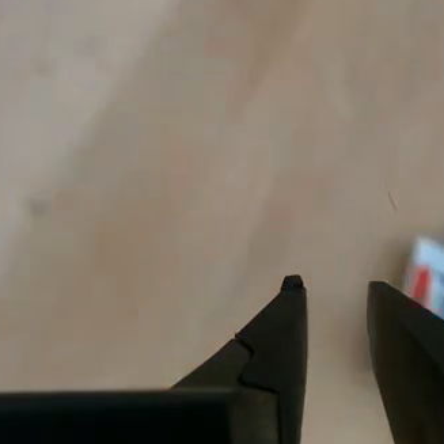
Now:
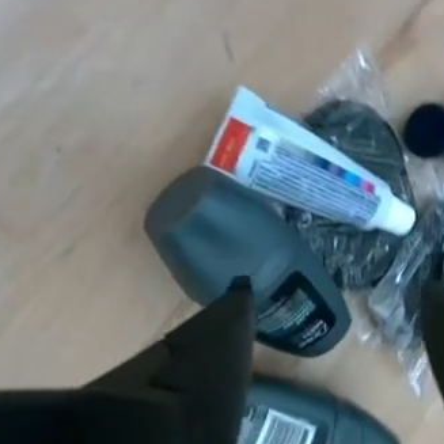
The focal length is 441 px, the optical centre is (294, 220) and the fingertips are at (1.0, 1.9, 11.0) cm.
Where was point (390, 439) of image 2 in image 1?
out of view
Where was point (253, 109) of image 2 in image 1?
[431, 254]
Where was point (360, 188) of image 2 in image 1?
out of view
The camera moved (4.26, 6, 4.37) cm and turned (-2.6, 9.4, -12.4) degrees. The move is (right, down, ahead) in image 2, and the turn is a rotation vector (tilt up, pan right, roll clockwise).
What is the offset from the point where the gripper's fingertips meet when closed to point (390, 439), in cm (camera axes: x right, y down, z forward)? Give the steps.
Match in image 1: out of view, so can't triangulate
Depth ≈ 21.7 cm
Right of the camera = (x − centre x) × depth ÷ focal length = (390 − 294) × 21.7 ÷ 441 = 4.7 cm
Down from the camera = (y − centre y) × depth ÷ focal length = (439 − 220) × 21.7 ÷ 441 = 10.8 cm
Offset = (right, down, depth) − fingertips = (4.7, 10.8, 21.7) − (1.0, 1.9, 11.0) = (3.7, 8.9, 10.7) cm
Between the fingers? no
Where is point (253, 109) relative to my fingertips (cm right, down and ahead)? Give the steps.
Match in image 1: (431, 254)
Lens distortion: small
Corrected for the turn = (431, 254) rotated by (2.6, -9.4, 12.4) degrees = (347, 253)
Shift in y = 253 − 109 = 144 px
Pixels from centre = 253 − 220 = 33 px
Depth = (focal length × move down − pixels from centre × move ahead) ÷ shift = (441 × 6 − 33 × 4.37) ÷ 144 = (2646 − 144.21) ÷ 144 = 2501.79 ÷ 144 = 17.4 cm
Right of the camera = (x − centre x) × depth ÷ focal length = (253 − 294) × 17.4 ÷ 441 = -1.6 cm
Down from the camera = (y − centre y) × depth ÷ focal length = (109 − 220) × 17.4 ÷ 441 = -4.4 cm
Offset = (right, down, depth) − fingertips = (-1.6, -4.4, 17.4) − (1.0, 1.9, 11.0) = (-2.6, -6.3, 6.4) cm
Between the fingers? no
